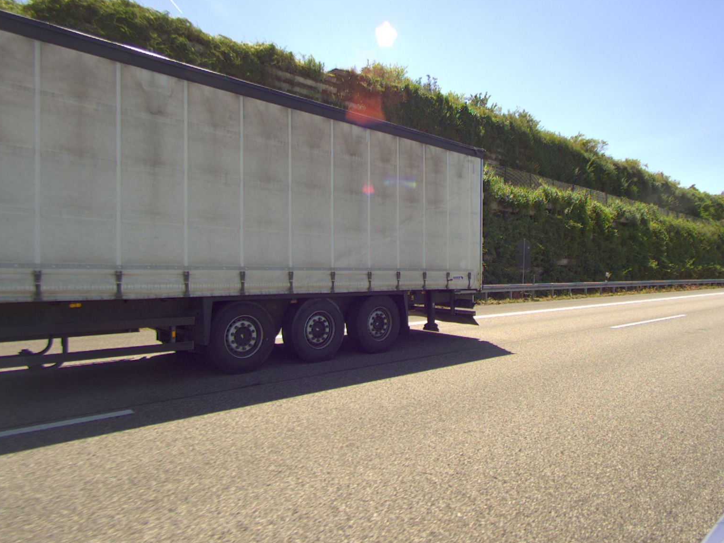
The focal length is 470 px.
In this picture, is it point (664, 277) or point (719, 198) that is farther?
point (719, 198)

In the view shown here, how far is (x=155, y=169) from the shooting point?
5903 millimetres

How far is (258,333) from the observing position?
692cm

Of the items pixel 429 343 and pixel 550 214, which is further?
pixel 550 214

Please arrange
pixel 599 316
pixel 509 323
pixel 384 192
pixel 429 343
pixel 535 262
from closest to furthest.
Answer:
1. pixel 384 192
2. pixel 429 343
3. pixel 509 323
4. pixel 599 316
5. pixel 535 262

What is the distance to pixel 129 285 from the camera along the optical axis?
5702 mm

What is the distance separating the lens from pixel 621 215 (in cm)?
3818

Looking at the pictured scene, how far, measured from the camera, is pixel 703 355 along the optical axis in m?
8.03

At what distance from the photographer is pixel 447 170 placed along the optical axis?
31.1 feet

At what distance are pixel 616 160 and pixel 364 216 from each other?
5372cm

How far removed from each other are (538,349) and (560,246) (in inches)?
987

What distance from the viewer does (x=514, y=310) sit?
16654mm

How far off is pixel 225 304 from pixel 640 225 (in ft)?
141

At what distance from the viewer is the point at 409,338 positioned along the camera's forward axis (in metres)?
9.95

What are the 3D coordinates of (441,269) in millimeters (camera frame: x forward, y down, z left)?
(9356, -37, -1581)

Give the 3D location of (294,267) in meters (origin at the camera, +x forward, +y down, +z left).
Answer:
(7.27, -0.06, 1.04)

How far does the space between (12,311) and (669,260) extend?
49.1 metres

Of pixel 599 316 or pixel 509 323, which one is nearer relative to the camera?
pixel 509 323

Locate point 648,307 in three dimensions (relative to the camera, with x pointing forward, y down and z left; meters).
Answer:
(18.01, 1.33, -11.04)

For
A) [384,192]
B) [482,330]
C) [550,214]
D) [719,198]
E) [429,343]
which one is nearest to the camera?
[384,192]

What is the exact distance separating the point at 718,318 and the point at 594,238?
2183 cm

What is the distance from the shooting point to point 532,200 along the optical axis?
2937 centimetres

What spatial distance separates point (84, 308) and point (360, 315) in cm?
446
